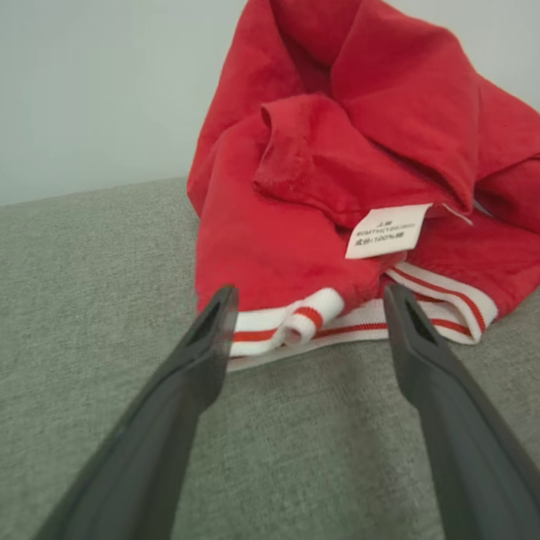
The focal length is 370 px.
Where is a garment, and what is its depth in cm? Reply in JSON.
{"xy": [352, 165], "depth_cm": 12.5}
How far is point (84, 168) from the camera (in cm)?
37.2
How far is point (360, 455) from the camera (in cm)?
10.4
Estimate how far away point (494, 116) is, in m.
0.177
